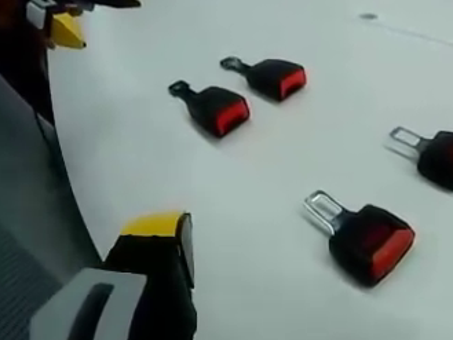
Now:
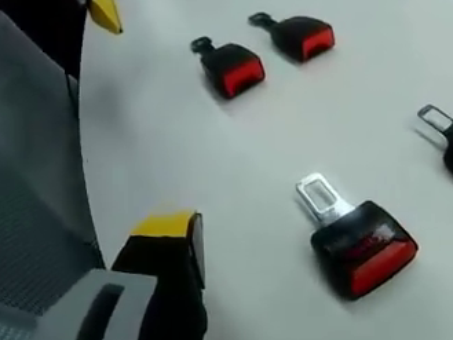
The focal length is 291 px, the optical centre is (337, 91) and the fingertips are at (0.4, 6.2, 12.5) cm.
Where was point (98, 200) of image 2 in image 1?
[98, 227]
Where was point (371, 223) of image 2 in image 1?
[374, 219]
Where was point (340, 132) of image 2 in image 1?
[326, 156]
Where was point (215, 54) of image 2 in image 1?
[198, 97]
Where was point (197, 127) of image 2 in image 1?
[195, 164]
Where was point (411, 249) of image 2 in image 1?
[410, 237]
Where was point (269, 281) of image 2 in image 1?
[296, 284]
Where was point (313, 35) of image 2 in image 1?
[288, 75]
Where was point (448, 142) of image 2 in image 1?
[419, 154]
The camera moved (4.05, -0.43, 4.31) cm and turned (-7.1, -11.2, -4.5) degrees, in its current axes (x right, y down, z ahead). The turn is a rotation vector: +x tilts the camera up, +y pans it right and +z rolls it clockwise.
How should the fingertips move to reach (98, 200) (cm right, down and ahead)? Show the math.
Same point in image 1: (98, 227)
Lens distortion: too large to triangulate
Estimated depth: about 18.9 cm
Right of the camera: about -22.5 cm
Down from the camera: about 10.3 cm
From the fingertips = (right, down, depth) - fingertips = (-22.5, 10.3, 18.9) - (0.4, 6.2, 12.5) = (-22.9, 4.1, 6.4) cm
If I closed now, would that point be between the fingertips? no
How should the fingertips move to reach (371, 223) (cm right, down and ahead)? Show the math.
Same point in image 1: (374, 219)
Lens distortion: large, but it has little effect on this depth
With the camera's turn undone = (374, 219) rotated by (7.1, 11.2, 4.5) degrees = (422, 187)
Disparity in x = 422 - 371 = 51 px
Pixels from centre = 422 - 337 = 85 px
Depth = (focal length * move right - pixels from centre * move ahead) / disparity = (291 * 4.05 - 85 * 4.31) / 51 = (1178.55 - 366.35) / 51 = 812.2 / 51 = 15.9 cm
Right of the camera: about 2.0 cm
Down from the camera: about 7.9 cm
From the fingertips = (right, down, depth) - fingertips = (2.0, 7.9, 15.9) - (0.4, 6.2, 12.5) = (1.6, 1.7, 3.4) cm
If I closed now, would that point be between the fingertips? no
